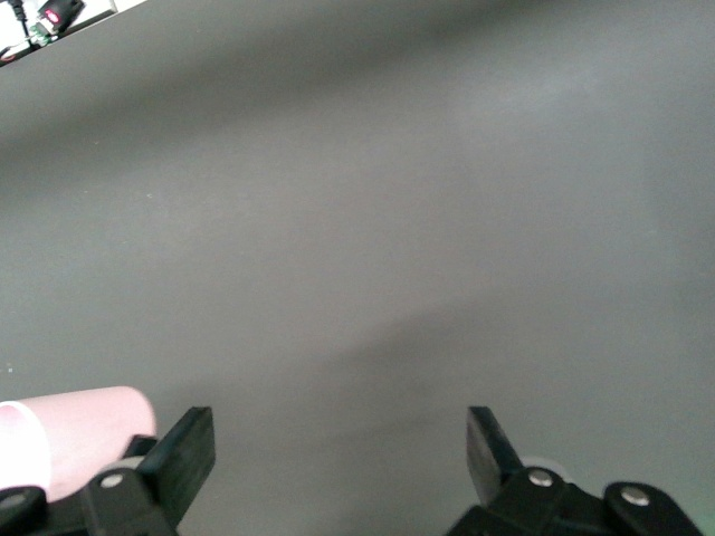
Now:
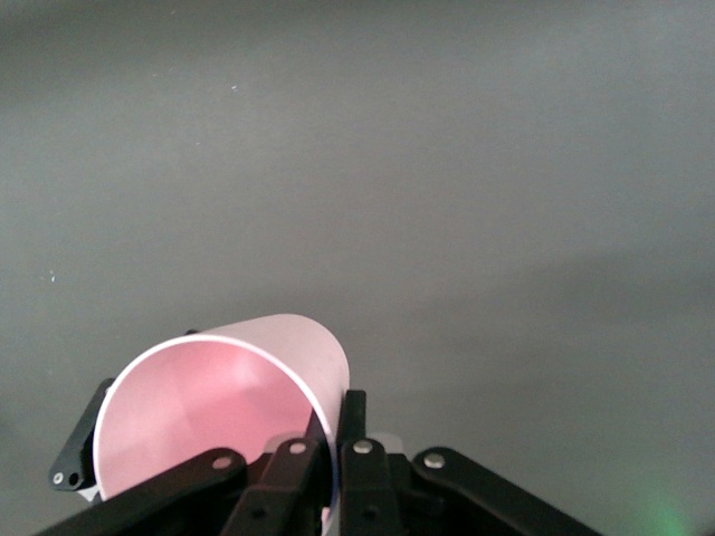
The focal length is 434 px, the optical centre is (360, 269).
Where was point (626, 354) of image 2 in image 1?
[501, 382]
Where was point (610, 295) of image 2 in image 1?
[476, 332]
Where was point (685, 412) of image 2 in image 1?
[563, 428]
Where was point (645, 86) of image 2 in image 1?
[465, 163]
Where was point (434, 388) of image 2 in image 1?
[345, 430]
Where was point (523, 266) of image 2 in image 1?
[400, 315]
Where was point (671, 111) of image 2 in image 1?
[489, 179]
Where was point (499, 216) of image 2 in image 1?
[373, 275]
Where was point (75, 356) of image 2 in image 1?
hidden
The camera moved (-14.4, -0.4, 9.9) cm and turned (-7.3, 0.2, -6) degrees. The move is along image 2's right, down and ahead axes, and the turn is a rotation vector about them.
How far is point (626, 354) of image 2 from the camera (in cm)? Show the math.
Match in image 1: (501, 382)
Lens distortion: small
Corrected for the turn = (501, 382) rotated by (7.3, -0.2, 6) degrees = (486, 338)
Disparity in x = 486 - 626 = -140 px
Pixels from centre = 486 - 360 = 126 px
Depth = (focal length * move right - pixels from centre * move ahead) / disparity = (434 * (-14.4) - 126 * 9.9) / (-140) = (-6249.6 - 1247.4) / (-140) = -7497 / (-140) = 53.5 cm
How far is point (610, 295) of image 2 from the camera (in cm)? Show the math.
Match in image 1: (476, 332)
Lens distortion: small
Corrected for the turn = (476, 332) rotated by (7.3, -0.2, 6) degrees = (469, 288)
Disparity in x = 469 - 610 = -141 px
Pixels from centre = 469 - 360 = 109 px
Depth = (focal length * move right - pixels from centre * move ahead) / disparity = (434 * (-14.4) - 109 * 9.9) / (-141) = (-6249.6 - 1079.1) / (-141) = -7328.7 / (-141) = 52.0 cm
